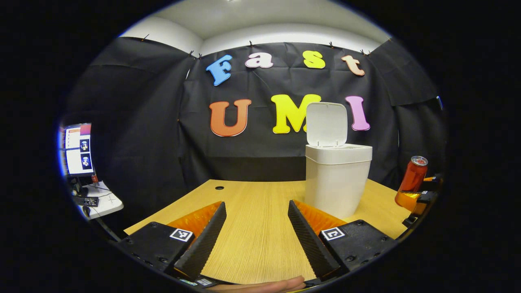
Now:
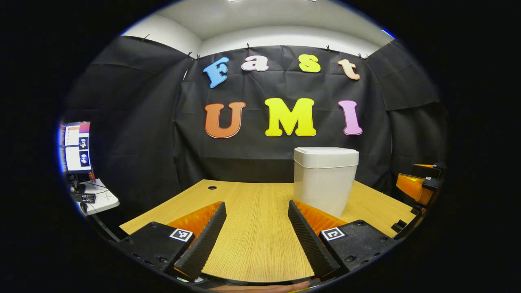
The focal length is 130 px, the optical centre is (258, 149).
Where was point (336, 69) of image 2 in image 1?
[341, 65]
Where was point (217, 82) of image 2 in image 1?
[221, 80]
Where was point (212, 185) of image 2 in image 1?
[219, 185]
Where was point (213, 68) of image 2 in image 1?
[217, 66]
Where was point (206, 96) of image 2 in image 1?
[211, 94]
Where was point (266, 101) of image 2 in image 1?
[272, 98]
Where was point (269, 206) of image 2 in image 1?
[280, 205]
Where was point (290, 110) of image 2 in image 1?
[297, 106]
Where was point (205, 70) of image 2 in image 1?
[208, 68]
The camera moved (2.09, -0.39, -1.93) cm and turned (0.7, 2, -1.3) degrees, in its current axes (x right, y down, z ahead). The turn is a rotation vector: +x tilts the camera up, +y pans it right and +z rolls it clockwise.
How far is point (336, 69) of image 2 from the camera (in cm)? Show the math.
Same point in image 1: (341, 65)
Lens distortion: too large to triangulate
Depth ~ 76.0 cm
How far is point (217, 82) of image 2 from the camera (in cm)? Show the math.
Same point in image 1: (221, 80)
Lens distortion: too large to triangulate
Depth ~ 84.9 cm
